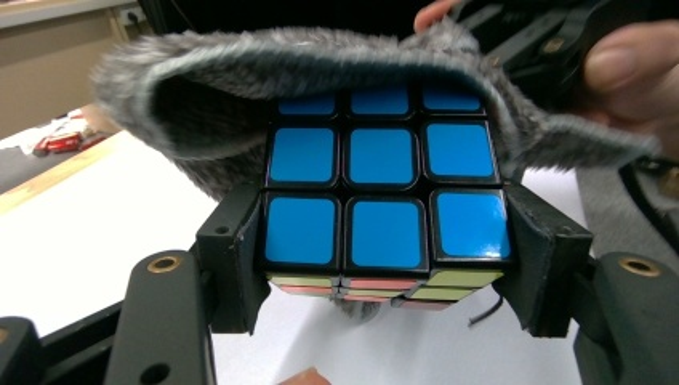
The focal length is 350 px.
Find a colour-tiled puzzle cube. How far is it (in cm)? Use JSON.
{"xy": [385, 228], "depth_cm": 8.3}
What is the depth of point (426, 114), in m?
0.096
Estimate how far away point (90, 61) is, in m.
1.652
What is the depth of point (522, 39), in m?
0.144
